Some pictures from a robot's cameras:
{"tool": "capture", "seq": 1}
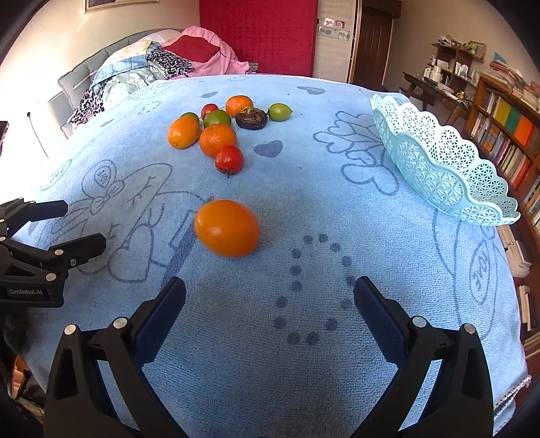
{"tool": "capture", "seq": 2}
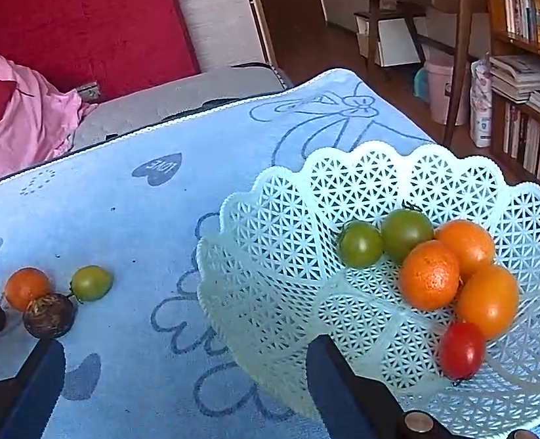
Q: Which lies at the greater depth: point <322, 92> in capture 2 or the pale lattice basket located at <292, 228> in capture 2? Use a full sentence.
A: Between point <322, 92> in capture 2 and the pale lattice basket located at <292, 228> in capture 2, the greater distance from the camera belongs to point <322, 92> in capture 2.
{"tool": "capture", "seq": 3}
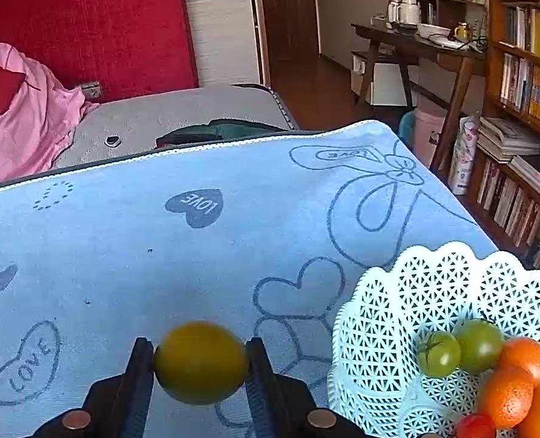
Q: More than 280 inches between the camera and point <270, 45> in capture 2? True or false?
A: false
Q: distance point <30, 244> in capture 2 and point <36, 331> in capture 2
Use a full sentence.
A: Measured point to point, point <30, 244> in capture 2 and point <36, 331> in capture 2 are 6.1 inches apart.
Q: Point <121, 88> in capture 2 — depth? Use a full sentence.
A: Seen from the camera, point <121, 88> in capture 2 lies at a depth of 113.2 inches.
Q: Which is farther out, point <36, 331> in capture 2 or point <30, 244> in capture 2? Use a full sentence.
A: From the camera's viewpoint, the farther of point <36, 331> in capture 2 and point <30, 244> in capture 2 is point <30, 244> in capture 2.
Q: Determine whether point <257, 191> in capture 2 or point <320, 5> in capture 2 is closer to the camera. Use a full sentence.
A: Of point <257, 191> in capture 2 and point <320, 5> in capture 2, the one in front from the camera's view is point <257, 191> in capture 2.
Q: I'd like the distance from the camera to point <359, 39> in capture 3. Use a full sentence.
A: Measured from the camera, point <359, 39> in capture 3 is 138.7 inches away.
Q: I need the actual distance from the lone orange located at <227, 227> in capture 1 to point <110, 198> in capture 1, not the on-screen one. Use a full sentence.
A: Going straight from the lone orange located at <227, 227> in capture 1 to point <110, 198> in capture 1 covers 6.1 inches.
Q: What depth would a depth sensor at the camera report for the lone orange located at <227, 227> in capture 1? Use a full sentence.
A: The lone orange located at <227, 227> in capture 1 sits 4.7 inches from the camera.
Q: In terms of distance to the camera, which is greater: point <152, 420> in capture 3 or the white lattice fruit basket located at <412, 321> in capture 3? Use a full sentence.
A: Given point <152, 420> in capture 3 and the white lattice fruit basket located at <412, 321> in capture 3, the farther one from the lens is the white lattice fruit basket located at <412, 321> in capture 3.
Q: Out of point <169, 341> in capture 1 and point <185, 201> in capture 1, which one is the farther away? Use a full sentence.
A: Of point <169, 341> in capture 1 and point <185, 201> in capture 1, the one sitting further away is point <185, 201> in capture 1.
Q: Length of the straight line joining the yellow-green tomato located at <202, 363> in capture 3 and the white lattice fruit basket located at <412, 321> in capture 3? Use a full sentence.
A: From the yellow-green tomato located at <202, 363> in capture 3 to the white lattice fruit basket located at <412, 321> in capture 3 it is 6.8 inches.
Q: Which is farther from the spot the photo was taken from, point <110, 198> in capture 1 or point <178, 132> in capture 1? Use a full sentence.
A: Between point <110, 198> in capture 1 and point <178, 132> in capture 1, the one lying at greater depth is point <178, 132> in capture 1.
